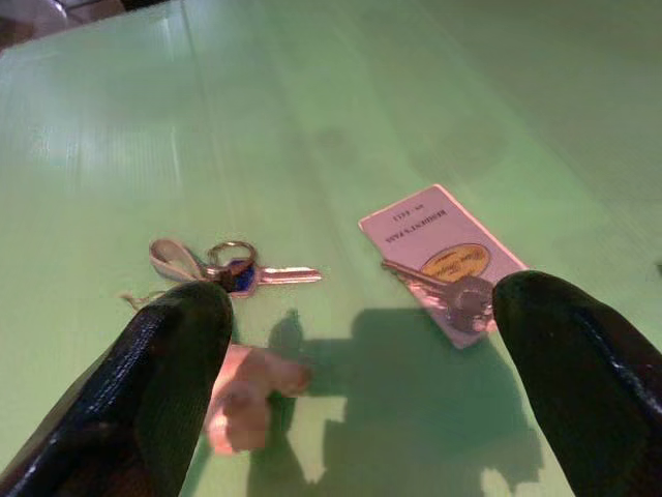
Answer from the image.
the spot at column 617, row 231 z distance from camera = 199 mm
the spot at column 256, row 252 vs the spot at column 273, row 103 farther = The spot at column 273, row 103
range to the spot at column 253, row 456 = 161 mm
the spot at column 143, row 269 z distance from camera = 215 mm
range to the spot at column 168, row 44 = 330 mm
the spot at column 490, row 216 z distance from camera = 210 mm
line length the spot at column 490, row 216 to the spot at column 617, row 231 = 57 mm
